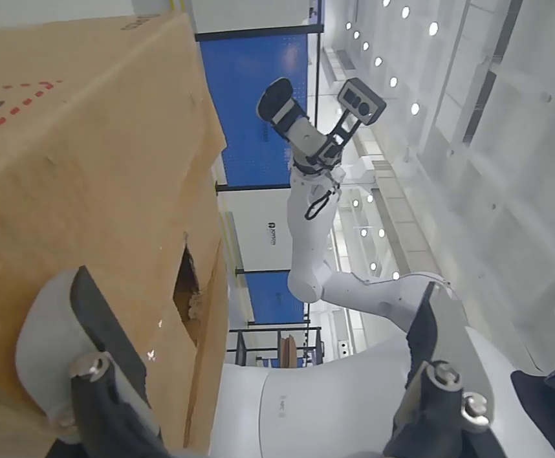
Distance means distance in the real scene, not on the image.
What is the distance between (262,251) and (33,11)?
398.6 centimetres

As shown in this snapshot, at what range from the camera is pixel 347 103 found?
486 mm

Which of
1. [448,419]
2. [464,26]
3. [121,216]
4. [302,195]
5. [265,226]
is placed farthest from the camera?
[464,26]

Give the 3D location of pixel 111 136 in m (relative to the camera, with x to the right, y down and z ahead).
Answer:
(-0.070, -0.039, 0.135)

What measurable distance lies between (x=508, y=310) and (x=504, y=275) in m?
0.594

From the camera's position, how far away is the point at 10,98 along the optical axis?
0.387ft

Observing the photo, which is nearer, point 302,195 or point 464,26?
point 302,195

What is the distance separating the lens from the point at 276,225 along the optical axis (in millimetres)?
4003

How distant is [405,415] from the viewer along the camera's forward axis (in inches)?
2.83

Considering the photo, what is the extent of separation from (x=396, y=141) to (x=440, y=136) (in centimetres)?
94.2

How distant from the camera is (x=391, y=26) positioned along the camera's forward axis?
20.624ft

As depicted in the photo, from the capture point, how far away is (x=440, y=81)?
5.511 metres

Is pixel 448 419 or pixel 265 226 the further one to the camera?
pixel 265 226

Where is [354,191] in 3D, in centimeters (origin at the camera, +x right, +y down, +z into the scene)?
(162.7, -78.7, 669.2)

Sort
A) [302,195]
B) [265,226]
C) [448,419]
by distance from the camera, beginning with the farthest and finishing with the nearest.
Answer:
[265,226] → [302,195] → [448,419]

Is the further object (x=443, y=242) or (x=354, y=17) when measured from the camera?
(x=354, y=17)

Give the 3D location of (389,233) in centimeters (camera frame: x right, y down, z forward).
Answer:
(214.5, 8.0, 598.7)

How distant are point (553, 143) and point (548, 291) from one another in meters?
1.869

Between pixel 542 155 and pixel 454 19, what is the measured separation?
2.630m

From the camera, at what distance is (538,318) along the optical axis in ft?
12.253

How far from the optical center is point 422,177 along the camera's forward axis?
5.987 m

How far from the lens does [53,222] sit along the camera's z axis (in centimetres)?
9.4

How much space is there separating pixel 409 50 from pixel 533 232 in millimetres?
4032
